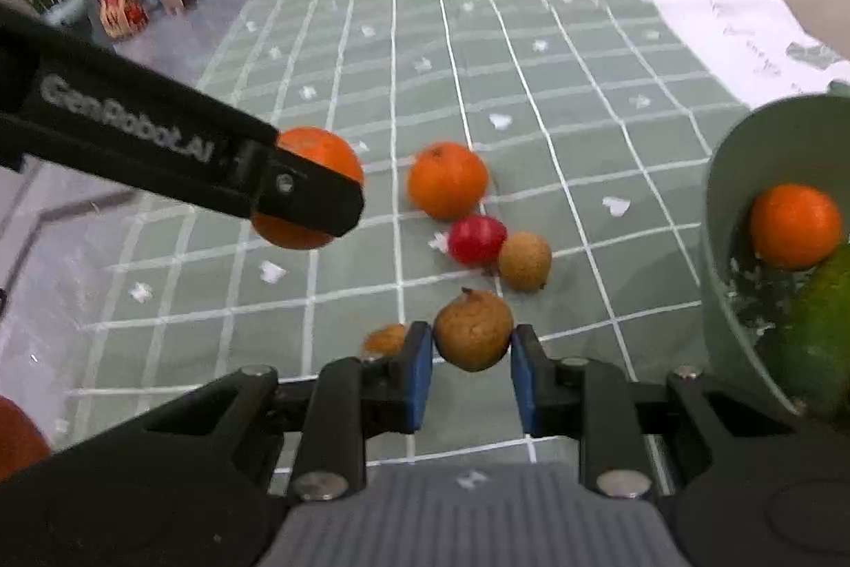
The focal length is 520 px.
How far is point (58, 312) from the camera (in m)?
0.791
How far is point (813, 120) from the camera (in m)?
0.205
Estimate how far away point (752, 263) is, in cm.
23.1
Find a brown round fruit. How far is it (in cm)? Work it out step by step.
Pixel: (473, 331)
Edge pixels: (445, 360), (504, 301)
Span in pixels = √((504 - 445)² + (360 - 301)²) = 83 px
Real span ≈ 2.2 cm
Depth = focal length × real span / span in pixels = 520 × 2.2 / 83 = 13.8 cm
